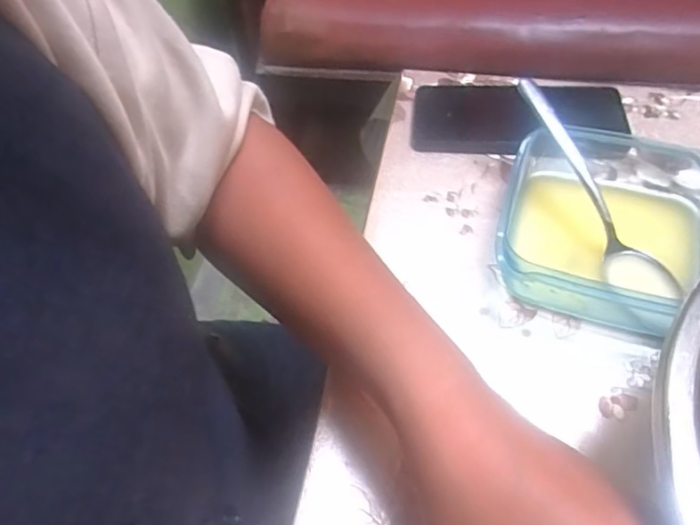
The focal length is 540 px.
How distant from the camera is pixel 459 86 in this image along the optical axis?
1.517ft

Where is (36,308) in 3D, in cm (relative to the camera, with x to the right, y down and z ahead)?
(-9.4, 1.4, 16.1)

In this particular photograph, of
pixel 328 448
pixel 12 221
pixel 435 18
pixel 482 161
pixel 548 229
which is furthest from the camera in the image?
pixel 435 18

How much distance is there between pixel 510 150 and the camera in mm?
410

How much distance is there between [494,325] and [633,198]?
14.2cm

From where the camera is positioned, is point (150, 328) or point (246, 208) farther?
point (246, 208)

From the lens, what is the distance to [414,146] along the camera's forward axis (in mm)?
423

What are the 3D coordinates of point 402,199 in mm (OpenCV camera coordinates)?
(39, -46, 392)

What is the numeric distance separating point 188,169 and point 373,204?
155mm

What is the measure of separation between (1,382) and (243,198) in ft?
0.531

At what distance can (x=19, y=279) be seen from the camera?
0.158 m

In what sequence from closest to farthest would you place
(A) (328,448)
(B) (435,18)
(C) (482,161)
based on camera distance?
(A) (328,448) → (C) (482,161) → (B) (435,18)

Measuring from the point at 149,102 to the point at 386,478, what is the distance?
215mm

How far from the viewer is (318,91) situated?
1172 millimetres

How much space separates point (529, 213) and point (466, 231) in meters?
0.044

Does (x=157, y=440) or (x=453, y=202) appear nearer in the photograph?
(x=157, y=440)

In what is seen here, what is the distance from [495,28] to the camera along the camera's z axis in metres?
1.036

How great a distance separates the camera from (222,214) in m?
0.299

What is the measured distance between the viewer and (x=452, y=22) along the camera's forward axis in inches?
41.42

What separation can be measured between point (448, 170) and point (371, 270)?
172mm

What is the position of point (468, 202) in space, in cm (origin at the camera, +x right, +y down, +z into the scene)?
(8.6, -4.3, 38.9)

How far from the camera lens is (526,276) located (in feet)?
0.980

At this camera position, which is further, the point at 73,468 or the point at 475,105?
the point at 475,105
